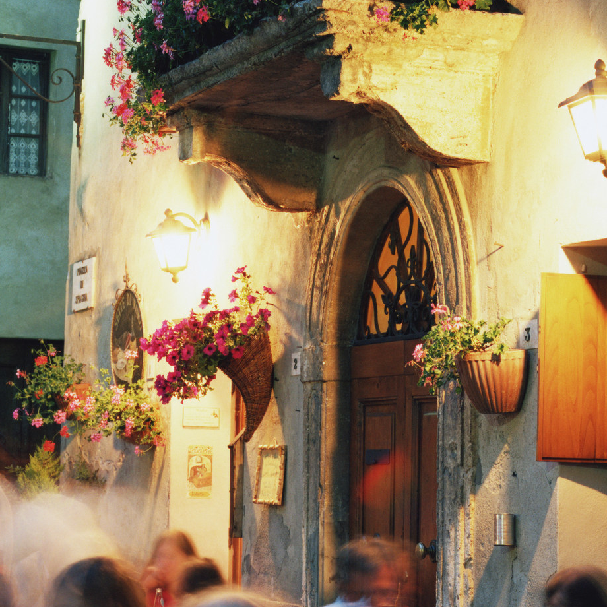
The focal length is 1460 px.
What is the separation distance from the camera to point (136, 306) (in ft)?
38.4

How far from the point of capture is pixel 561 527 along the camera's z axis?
653cm

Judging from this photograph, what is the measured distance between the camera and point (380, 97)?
278 inches

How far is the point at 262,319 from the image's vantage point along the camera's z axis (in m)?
9.37

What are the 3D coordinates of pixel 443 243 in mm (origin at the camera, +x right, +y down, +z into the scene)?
(723, -310, 7546)

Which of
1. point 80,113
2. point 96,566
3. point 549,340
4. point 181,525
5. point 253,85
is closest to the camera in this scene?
point 96,566

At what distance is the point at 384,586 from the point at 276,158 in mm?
3509

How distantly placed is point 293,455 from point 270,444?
33 centimetres

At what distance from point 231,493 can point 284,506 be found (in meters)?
0.90

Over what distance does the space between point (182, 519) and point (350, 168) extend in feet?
10.8

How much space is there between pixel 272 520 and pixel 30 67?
29.6 ft

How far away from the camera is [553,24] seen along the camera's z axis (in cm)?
691

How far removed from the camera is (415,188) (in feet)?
25.8

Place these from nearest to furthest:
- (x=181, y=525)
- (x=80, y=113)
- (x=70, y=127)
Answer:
(x=181, y=525) < (x=80, y=113) < (x=70, y=127)

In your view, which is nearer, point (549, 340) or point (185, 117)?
point (549, 340)

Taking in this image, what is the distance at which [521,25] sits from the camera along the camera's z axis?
7177 mm

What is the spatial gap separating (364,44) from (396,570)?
97.7 inches

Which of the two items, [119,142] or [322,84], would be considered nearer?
[322,84]

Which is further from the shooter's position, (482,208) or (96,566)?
(482,208)

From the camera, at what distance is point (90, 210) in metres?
13.0

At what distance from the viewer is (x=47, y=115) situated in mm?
16894

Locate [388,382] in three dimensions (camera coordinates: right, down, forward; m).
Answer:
(0.49, 0.45, 8.40)

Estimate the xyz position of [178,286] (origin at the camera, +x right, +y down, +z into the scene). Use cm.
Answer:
(-93, -12, 1093)
